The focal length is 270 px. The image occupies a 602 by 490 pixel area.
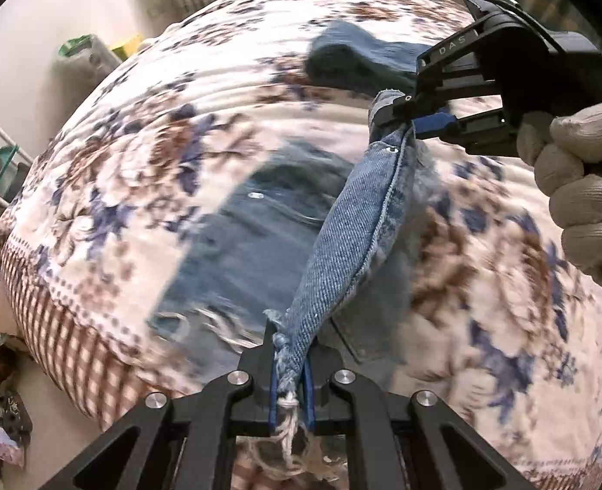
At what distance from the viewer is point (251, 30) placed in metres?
0.474

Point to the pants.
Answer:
(250, 238)

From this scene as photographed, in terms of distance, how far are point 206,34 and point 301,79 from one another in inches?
15.43

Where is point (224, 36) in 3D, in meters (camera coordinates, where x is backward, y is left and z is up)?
(-0.473, 0.173, 0.505)

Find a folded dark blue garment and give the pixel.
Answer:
(354, 61)

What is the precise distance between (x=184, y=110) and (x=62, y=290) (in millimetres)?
331

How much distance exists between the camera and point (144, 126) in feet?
1.172

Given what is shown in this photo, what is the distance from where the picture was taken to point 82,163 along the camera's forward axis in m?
0.348

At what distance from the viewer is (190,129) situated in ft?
1.106

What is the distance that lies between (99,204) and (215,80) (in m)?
0.283

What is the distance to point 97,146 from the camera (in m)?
0.362

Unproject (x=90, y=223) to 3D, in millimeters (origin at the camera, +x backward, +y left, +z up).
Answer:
(-292, 300, 34)

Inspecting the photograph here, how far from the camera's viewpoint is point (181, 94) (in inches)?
14.92

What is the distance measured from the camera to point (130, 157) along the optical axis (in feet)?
1.084

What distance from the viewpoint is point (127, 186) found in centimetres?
30.9

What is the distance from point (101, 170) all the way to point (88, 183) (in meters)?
0.032

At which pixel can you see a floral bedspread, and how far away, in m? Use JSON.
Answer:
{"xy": [120, 164], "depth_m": 0.328}
